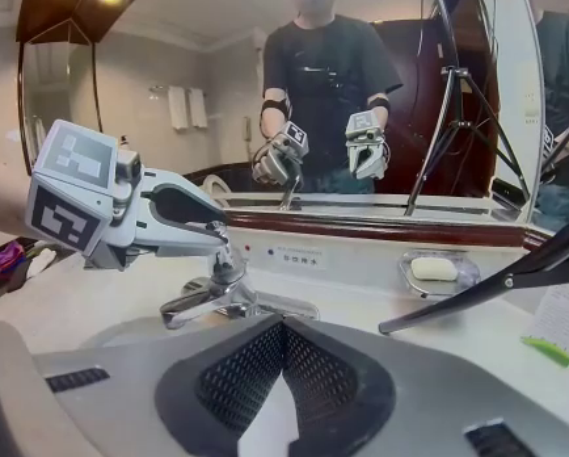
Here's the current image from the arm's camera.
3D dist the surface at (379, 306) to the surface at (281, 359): 9.7 inches
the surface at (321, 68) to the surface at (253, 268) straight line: 30.9 inches
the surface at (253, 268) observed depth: 16.2 inches
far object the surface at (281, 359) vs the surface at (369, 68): The surface at (369, 68)
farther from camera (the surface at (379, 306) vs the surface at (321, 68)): The surface at (321, 68)
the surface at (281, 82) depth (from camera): 28.2 inches
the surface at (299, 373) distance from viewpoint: 3.6 inches
